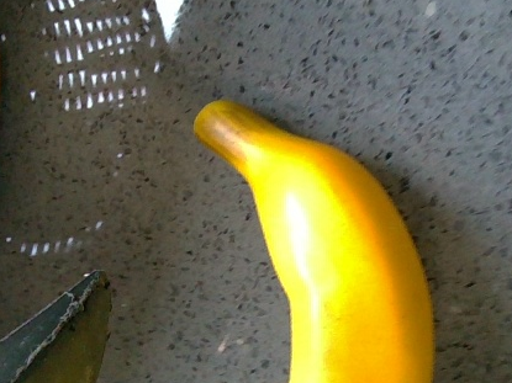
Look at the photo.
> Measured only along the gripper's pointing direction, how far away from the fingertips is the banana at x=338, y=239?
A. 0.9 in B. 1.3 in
A
